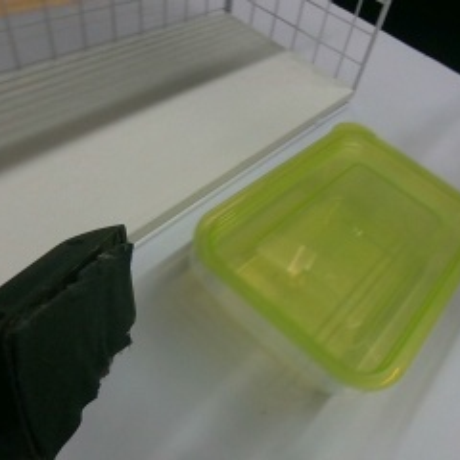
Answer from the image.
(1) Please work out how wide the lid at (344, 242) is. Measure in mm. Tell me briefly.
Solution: The lid at (344, 242) measures 110 millimetres across.
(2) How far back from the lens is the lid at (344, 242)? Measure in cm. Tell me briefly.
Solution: The lid at (344, 242) sits 26.8 centimetres from the camera.
